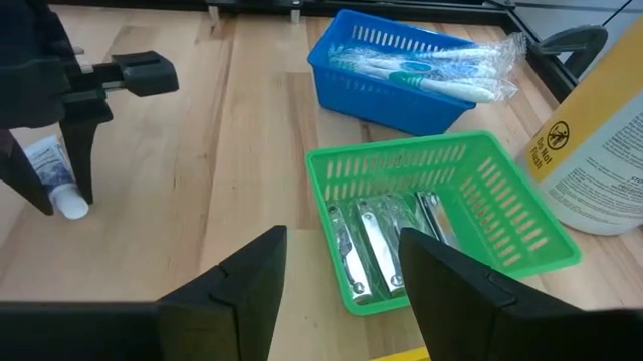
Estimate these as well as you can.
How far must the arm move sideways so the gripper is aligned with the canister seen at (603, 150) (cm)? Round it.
It comes to 19 centimeters to the right.

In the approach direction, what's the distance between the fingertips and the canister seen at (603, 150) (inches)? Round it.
5 inches in the pointing direction.

